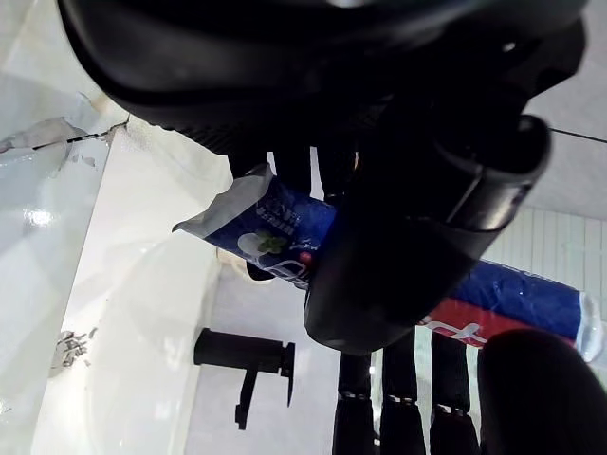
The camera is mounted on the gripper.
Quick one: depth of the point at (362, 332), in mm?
72 mm
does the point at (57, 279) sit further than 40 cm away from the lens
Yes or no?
No
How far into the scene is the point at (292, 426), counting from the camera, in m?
0.532 m
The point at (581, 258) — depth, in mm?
720 mm
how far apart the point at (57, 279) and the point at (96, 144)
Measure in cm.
8.6 cm
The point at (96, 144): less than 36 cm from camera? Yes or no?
Yes
